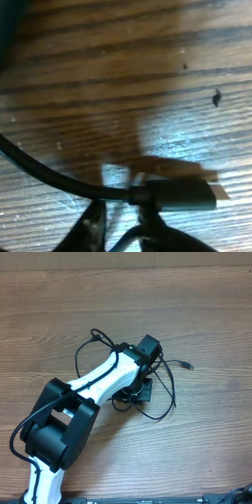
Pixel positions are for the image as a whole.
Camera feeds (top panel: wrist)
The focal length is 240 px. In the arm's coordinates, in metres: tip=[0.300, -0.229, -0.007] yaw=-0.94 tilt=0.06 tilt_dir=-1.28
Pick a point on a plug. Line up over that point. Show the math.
Plug: pixel (181, 195)
Going straight down, the gripper lands at: (124, 210)
Gap right in the picture ~ 0.019 m
Gap up in the picture ~ 0.013 m
Picture right, in the arm's axes = (cos(yaw), sin(yaw)) = (cos(-0.94), sin(-0.94)) = (0.590, -0.808)
Picture up, in the arm's axes = (-sin(yaw), cos(yaw)) = (0.808, 0.590)
Move = gap right * picture right + gap up * picture up = 0.019 * (0.590, -0.808) + 0.013 * (0.808, 0.590) = (0.022, -0.008) m
New position = tip + move = (0.300, -0.229) + (0.022, -0.008) = (0.322, -0.237) m
Length of the move = sqrt(0.022**2 + (-0.008)**2) = 0.023 m
Lined up already (within 0.02 m)? 0.023 >= 0.02, so no
